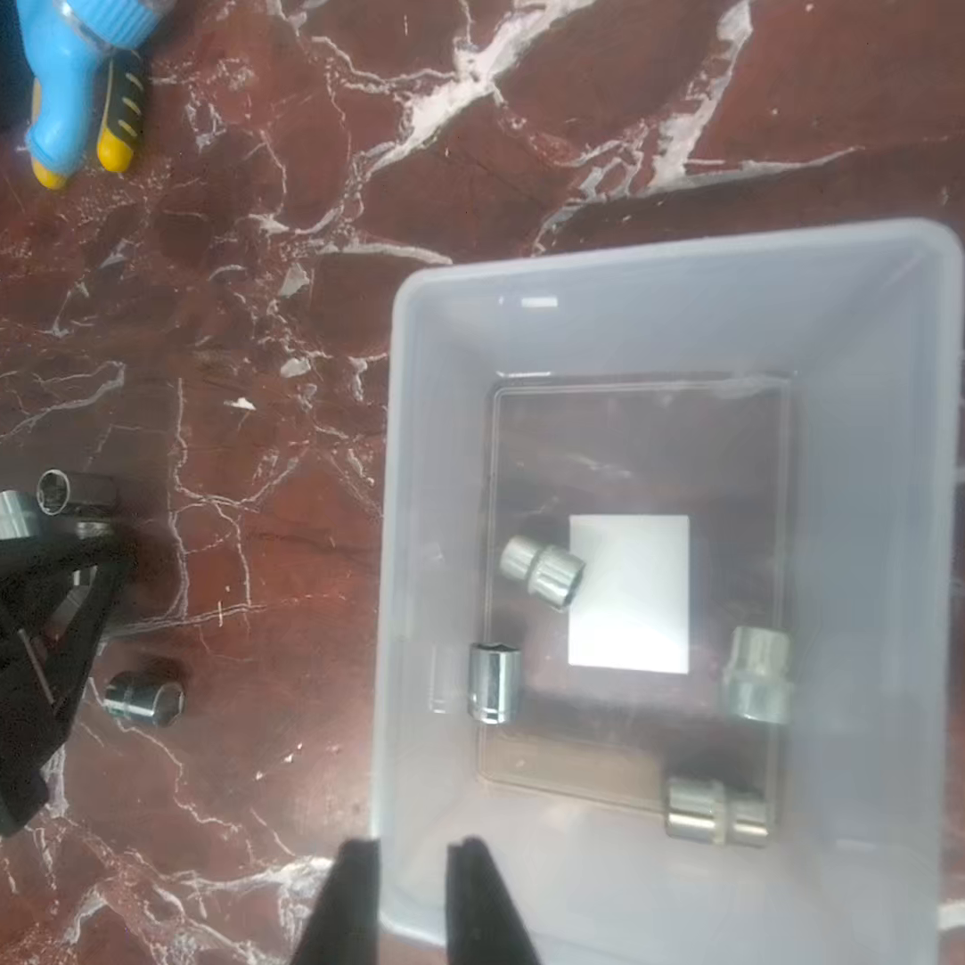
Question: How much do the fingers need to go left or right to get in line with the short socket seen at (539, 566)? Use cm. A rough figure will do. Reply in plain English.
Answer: The horizontal offset in the image from the tool tip to the short socket seen at (539, 566) is 4cm to the right.

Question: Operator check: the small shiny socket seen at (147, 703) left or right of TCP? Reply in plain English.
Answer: Horizontally, the small shiny socket seen at (147, 703) is offset from the gripper to the left.

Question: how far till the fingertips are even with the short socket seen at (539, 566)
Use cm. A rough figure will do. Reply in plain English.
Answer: Looking down the gripper's axis, the fingertips are behind the short socket seen at (539, 566) by 9cm.

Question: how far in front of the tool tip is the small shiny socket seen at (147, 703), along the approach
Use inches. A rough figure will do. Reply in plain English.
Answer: The forward distance from the fingertips along the gripper's axis to the small shiny socket seen at (147, 703) is 5in.

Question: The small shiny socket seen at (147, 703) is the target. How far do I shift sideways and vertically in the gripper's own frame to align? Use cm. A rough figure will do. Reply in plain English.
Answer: To center the small shiny socket seen at (147, 703) on the tool axis, the gripper moves 11cm to the left and 8cm down.

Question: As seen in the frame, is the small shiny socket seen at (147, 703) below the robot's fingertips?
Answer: No.

